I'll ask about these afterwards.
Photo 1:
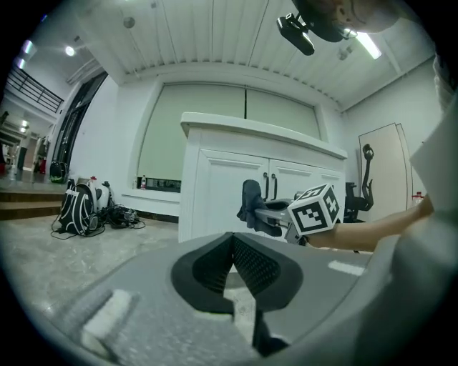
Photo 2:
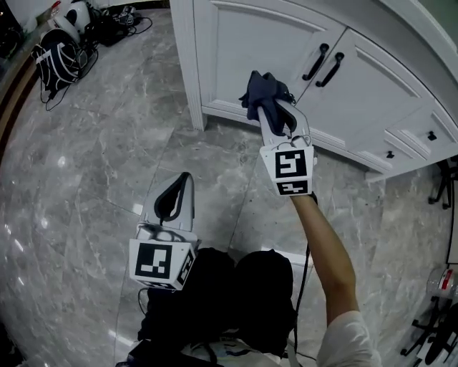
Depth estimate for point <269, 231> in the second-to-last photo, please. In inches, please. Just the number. 9.9
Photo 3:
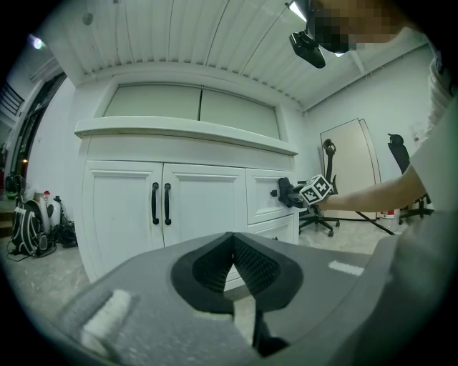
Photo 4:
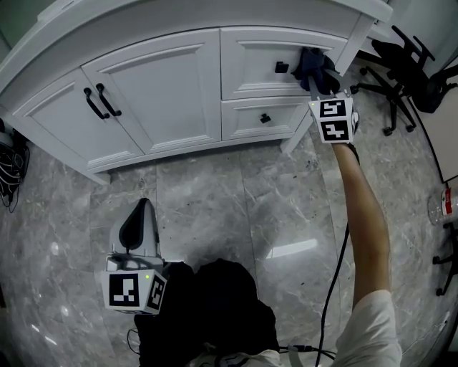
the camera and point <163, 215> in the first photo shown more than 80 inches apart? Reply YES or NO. NO.
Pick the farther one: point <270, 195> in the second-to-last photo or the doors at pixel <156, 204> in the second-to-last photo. point <270, 195> in the second-to-last photo
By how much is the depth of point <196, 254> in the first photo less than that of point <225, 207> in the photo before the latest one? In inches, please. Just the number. 11.4
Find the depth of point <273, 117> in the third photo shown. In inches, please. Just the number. 84.5
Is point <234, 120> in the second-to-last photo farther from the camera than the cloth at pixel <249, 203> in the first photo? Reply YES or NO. YES.
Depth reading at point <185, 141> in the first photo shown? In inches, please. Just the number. 59.8
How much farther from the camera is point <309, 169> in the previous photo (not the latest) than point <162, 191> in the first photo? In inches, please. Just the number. 30.7
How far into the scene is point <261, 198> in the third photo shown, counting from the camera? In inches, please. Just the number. 16.5
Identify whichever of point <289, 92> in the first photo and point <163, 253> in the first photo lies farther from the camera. point <289, 92> in the first photo
